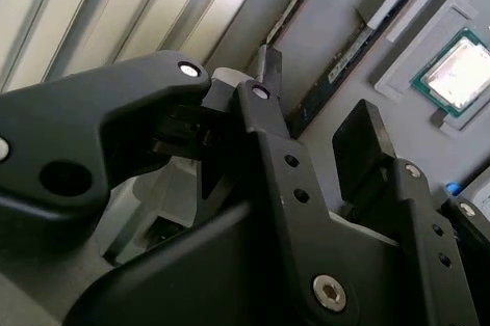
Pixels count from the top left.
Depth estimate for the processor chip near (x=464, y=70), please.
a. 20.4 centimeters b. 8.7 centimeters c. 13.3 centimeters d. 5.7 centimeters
a
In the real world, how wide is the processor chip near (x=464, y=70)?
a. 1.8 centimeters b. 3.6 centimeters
b
